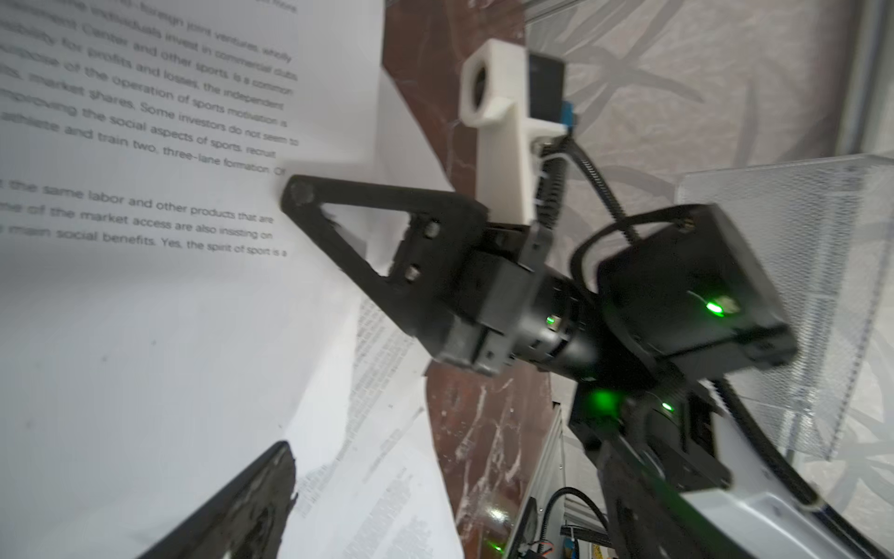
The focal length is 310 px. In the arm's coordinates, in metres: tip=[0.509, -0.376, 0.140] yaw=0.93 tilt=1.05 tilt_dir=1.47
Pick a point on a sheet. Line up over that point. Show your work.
Sheet: pixel (175, 311)
Where the gripper would land: (248, 386)
Gap right in the image: about -0.029 m
Gap up in the image: about 0.038 m
Image right, in the arm's axes = (cos(yaw), sin(yaw)) = (cos(0.93), sin(0.93)) = (0.598, 0.802)
Image up, in the arm's axes = (-sin(yaw), cos(yaw)) = (-0.802, 0.598)
Move = gap right * image right + gap up * image up = -0.029 * (0.598, 0.802) + 0.038 * (-0.802, 0.598) = (-0.048, -0.001) m
Target = tip + move = (0.509, -0.376) + (-0.048, -0.001) = (0.461, -0.377) m
Distance to move = sqrt((-0.048)^2 + (-0.001)^2) = 0.048 m
Already lined up (within 0.02 m)? 0.048 >= 0.02, so no
